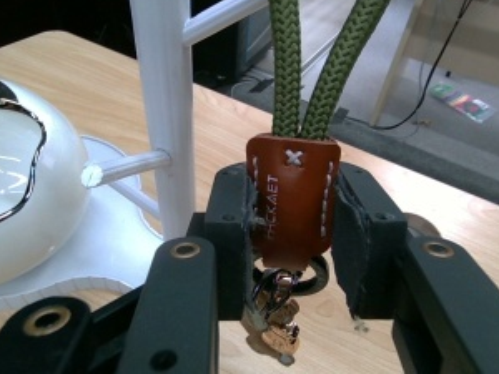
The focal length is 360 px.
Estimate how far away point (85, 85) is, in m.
0.425
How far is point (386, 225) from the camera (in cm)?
7.5
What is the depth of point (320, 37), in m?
2.107
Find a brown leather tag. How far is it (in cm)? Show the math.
Pixel: (291, 163)
Endpoints: (284, 267), (294, 138)
Apparent size = √((294 − 284)² + (267 − 138)²) = 129 px
Actual size ≈ 3.5 cm
Distance from the camera = focal length × actual size ÷ apparent size = 360 × 3.5 ÷ 129 = 9.8 cm
